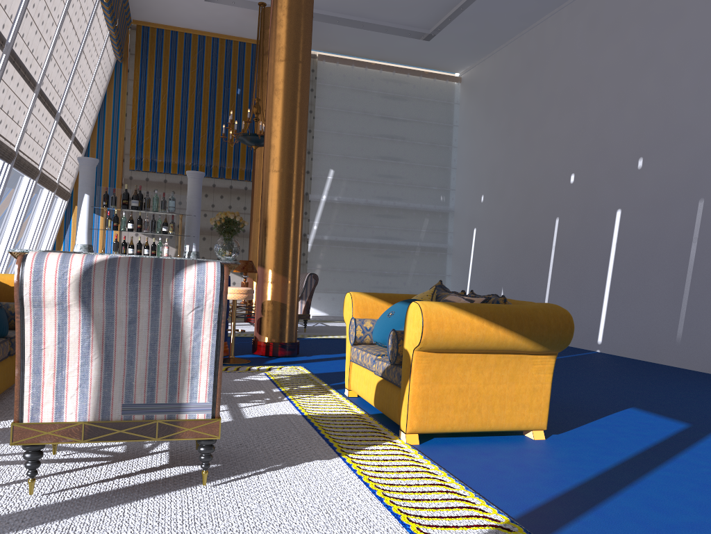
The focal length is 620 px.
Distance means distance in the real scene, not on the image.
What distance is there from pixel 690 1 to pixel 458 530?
8.22 metres

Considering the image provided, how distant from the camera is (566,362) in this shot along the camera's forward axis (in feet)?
25.8

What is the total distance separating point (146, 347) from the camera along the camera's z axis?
2492 millimetres

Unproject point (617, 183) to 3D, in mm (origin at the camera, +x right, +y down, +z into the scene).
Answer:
(3706, -1334, 9174)

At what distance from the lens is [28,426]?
7.87ft

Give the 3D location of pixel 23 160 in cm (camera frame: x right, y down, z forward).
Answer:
(-453, -148, 808)

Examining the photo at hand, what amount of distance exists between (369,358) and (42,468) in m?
2.16

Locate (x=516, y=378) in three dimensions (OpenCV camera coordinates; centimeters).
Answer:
(90, 64, 373)

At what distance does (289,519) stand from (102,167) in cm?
1144

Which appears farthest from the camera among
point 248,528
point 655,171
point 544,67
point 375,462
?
point 544,67

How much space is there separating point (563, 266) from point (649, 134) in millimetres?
2598

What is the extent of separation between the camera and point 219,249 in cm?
680

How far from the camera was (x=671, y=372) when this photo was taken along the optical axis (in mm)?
7393

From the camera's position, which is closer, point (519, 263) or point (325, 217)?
point (519, 263)

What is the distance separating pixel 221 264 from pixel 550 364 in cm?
220

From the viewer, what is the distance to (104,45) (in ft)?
35.5

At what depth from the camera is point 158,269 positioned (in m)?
2.44

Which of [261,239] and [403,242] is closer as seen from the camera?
[261,239]

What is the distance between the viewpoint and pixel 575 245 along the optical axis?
10.1 meters

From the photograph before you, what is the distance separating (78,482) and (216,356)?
824 mm

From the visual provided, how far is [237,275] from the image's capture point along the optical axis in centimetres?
1307

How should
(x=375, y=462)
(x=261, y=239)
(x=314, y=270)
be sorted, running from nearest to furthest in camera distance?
1. (x=375, y=462)
2. (x=261, y=239)
3. (x=314, y=270)

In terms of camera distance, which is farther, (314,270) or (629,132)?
(314,270)
